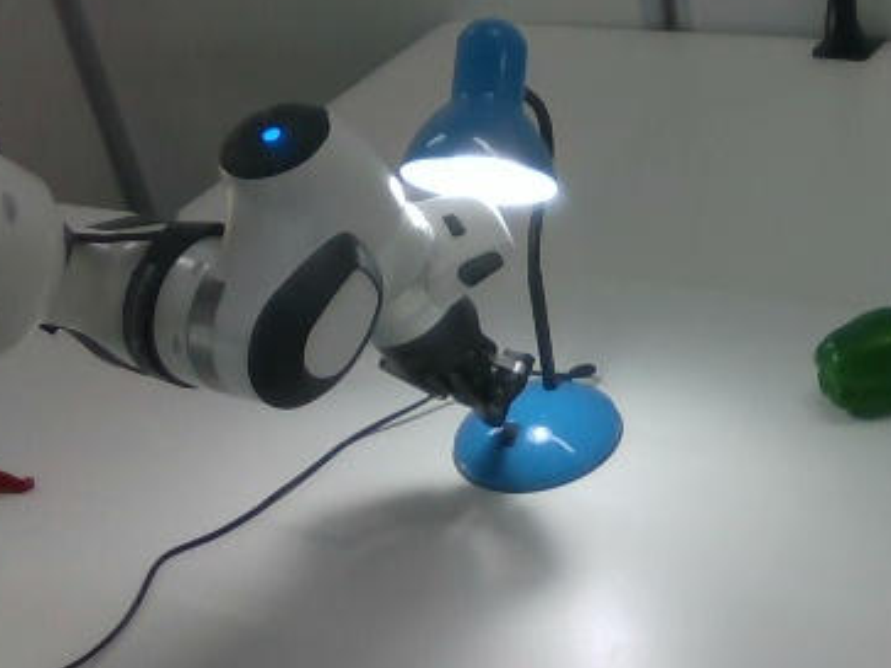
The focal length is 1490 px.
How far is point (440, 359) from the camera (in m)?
1.046
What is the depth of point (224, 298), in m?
0.875
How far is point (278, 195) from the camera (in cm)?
87.1
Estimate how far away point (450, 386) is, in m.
1.121
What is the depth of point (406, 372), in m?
1.057
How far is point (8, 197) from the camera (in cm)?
68.0
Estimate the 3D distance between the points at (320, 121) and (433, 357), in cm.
21.0
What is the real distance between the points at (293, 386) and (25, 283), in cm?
22.0
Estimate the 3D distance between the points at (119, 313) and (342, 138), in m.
0.173
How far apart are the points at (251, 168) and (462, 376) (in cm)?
26.6
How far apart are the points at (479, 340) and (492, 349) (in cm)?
1.9
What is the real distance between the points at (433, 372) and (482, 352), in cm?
4.2
